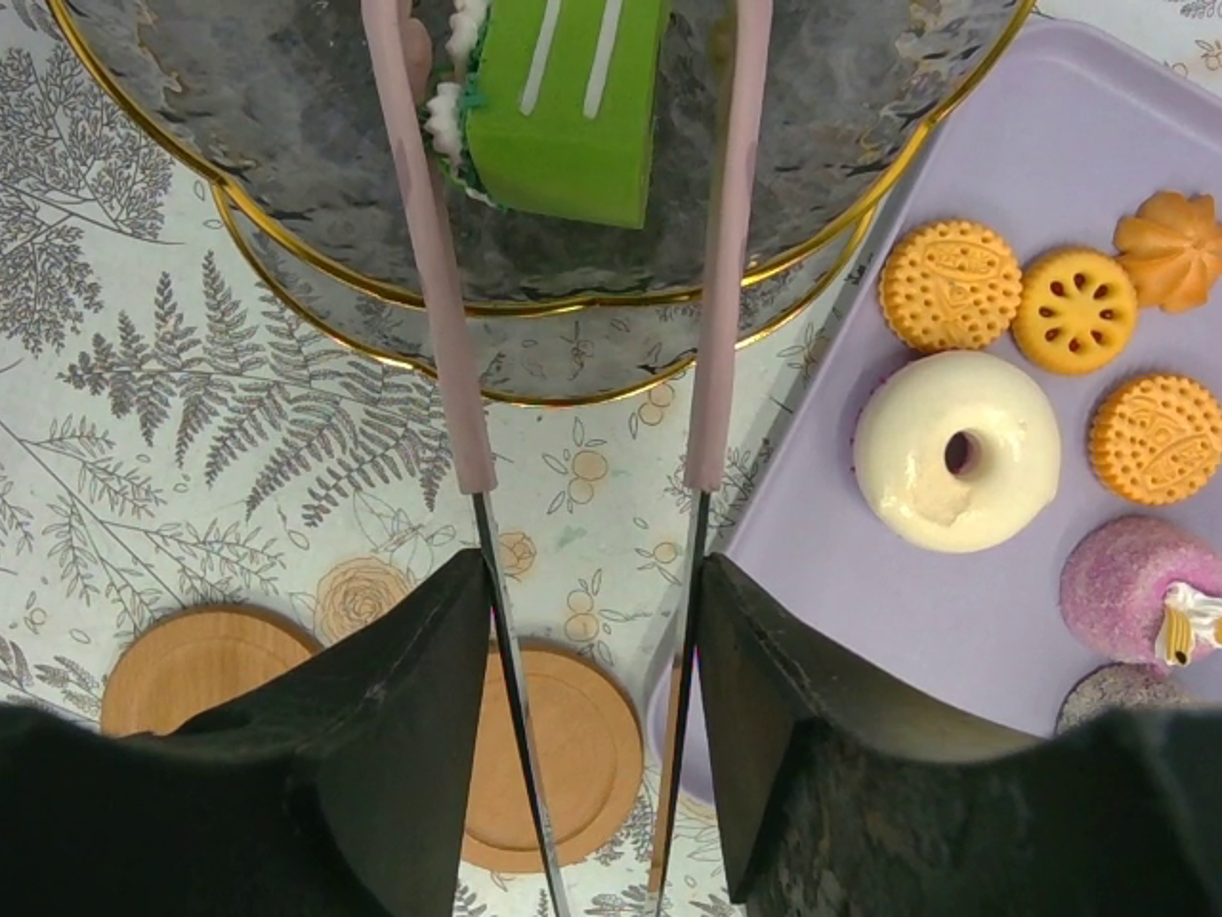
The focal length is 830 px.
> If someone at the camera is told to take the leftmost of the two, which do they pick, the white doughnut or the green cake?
the green cake
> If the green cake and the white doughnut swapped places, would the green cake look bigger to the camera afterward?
no
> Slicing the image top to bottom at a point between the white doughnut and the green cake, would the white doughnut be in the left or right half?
right
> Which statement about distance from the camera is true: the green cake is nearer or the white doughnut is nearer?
the green cake is nearer
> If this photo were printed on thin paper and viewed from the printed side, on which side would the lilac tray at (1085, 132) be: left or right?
right
